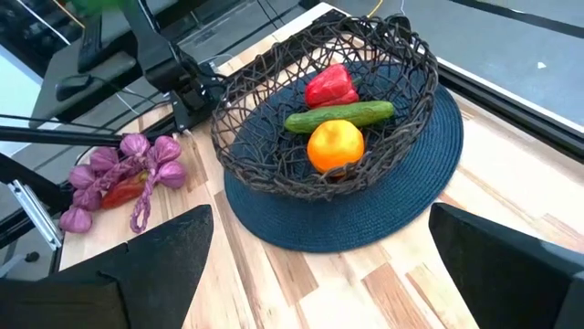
Q: Which answer, left or right, is the mistaken side of the gripper where the green cucumber sits in the camera view?
A: Left.
Q: If a loop walks image rows from top to bottom, which of the red fruit @ (330, 84) or the orange @ (335, 145) does it hit first?
A: The red fruit.
Q: To get the green cucumber closer to the gripper, should someone slide it left or right in the camera image?
A: Left.
